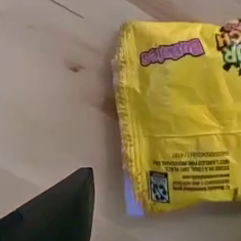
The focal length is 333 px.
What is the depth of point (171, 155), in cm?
12.9
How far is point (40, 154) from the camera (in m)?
0.142
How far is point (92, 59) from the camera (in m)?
0.135
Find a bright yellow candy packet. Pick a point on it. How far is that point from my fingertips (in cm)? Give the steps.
Where the fingertips would meet: at (176, 180), depth: about 10.9 cm
Bright yellow candy packet: at (204, 124), depth: about 12.7 cm
Ahead = object depth - fingertip depth = 12.7 - 10.9 = 1.8 cm
Right of the fingertips: about 1.3 cm
Down from the fingertips: about -1.8 cm
Total distance = sqrt(ahead^2 + right^2 + down^2) = sqrt(1.8^2 + 1.3^2 + (-1.8)^2) = 2.9 cm
